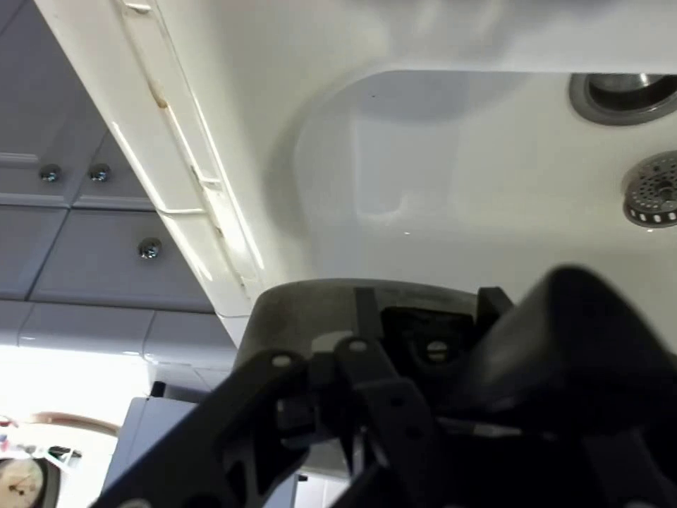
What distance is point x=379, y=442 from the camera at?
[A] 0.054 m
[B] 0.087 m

[B] 0.087 m

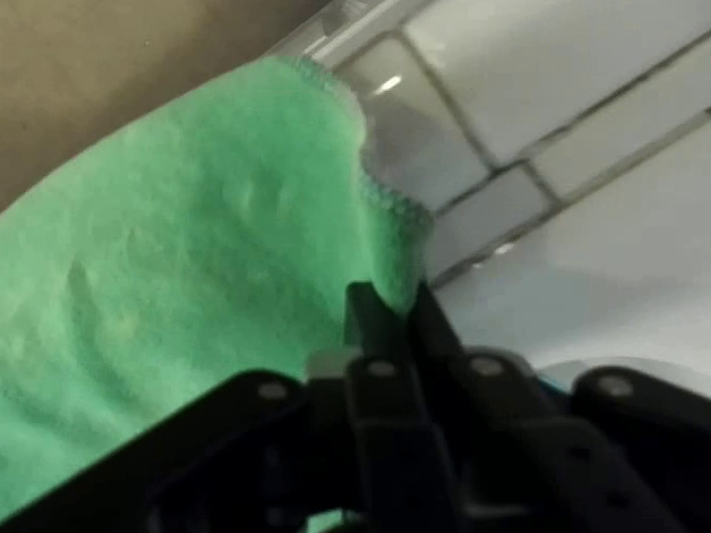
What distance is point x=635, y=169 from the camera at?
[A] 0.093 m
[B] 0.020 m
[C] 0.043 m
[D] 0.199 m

[D] 0.199 m

